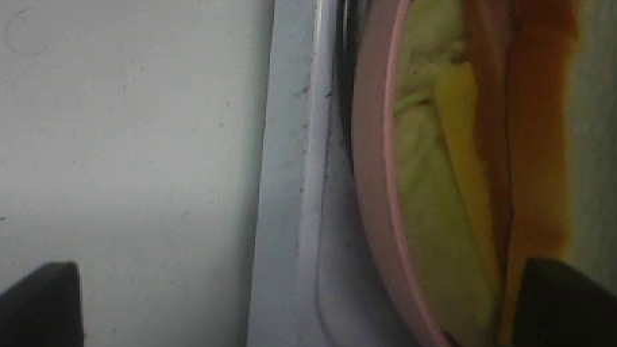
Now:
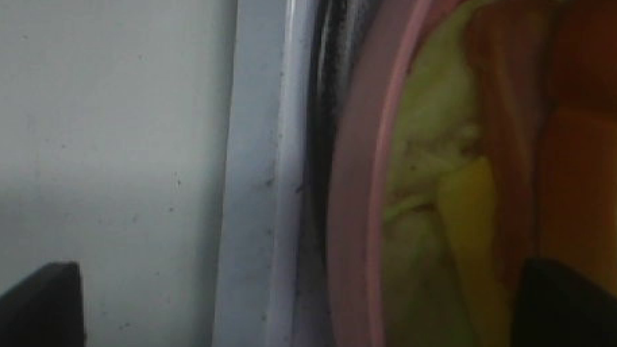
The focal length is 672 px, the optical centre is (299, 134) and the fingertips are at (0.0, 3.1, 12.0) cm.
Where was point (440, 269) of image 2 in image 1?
[435, 147]
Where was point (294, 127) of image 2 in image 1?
[325, 47]
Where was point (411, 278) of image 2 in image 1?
[413, 156]
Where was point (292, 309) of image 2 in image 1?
[322, 185]
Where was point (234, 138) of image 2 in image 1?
[275, 62]
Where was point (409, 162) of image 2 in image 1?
[413, 68]
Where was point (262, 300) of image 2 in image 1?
[300, 178]
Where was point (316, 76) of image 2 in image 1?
[343, 8]
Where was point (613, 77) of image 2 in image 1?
[563, 0]
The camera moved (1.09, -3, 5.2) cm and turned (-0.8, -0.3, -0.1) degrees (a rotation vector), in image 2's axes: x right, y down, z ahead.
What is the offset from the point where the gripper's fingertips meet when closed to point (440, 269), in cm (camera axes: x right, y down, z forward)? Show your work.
Same point in image 1: (435, 147)
Lens distortion: small
With the camera's turn undone = (435, 147) rotated by (0.8, 0.3, 0.1) degrees = (439, 138)
Parallax in y = 138 − 269 = -131 px
Pixels from centre = 138 − 134 = 4 px
Depth = (focal length × move down − pixels from centre × move ahead) ÷ parallax = (672 × (-3) − 4 × 5.2) ÷ (-131) = (-2016 − 20.8) ÷ (-131) = -2036.8 ÷ (-131) = 15.5 cm
Right of the camera = (x − centre x) × depth ÷ focal length = (440 − 299) × 15.5 ÷ 672 = 3.3 cm
Down from the camera = (y − centre y) × depth ÷ focal length = (269 − 134) × 15.5 ÷ 672 = 3.1 cm
Offset = (right, down, depth) − fingertips = (3.3, 3.1, 15.5) − (0.0, 3.1, 12.0) = (3.3, 0.0, 3.5) cm
Would the fingertips close on that exact spot? no
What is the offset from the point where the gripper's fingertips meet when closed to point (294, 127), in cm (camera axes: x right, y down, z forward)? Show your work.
Same point in image 1: (325, 47)
Lens distortion: small
With the camera's turn undone = (325, 47) rotated by (0.8, 0.3, 0.1) degrees = (329, 37)
Parallax in y = 37 − 127 = -90 px
Pixels from centre = 37 − 134 = -97 px
Depth = (focal length × move down − pixels from centre × move ahead) ÷ parallax = (672 × (-3) − (-97) × 5.2) ÷ (-90) = (-2016 − (-504.4)) ÷ (-90) = -1511.6 ÷ (-90) = 16.8 cm
Right of the camera = (x − centre x) × depth ÷ focal length = (294 − 299) × 16.8 ÷ 672 = -0.1 cm
Down from the camera = (y − centre y) × depth ÷ focal length = (127 − 134) × 16.8 ÷ 672 = -0.2 cm
Offset = (right, down, depth) − fingertips = (-0.1, -0.2, 16.8) − (0.0, 3.1, 12.0) = (-0.1, -3.3, 4.8) cm
Would the fingertips close on that exact spot? no
